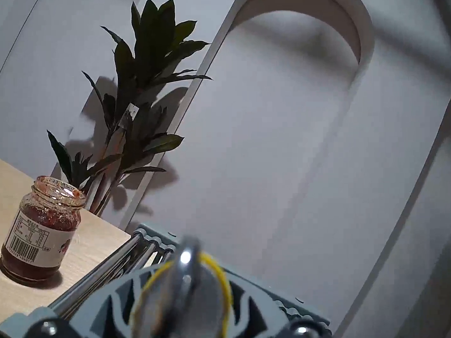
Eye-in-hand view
### Width of the small red-filled jar please.
2.1 in.

### Before I go further, how long is the small red-filled jar?
3.9 in.

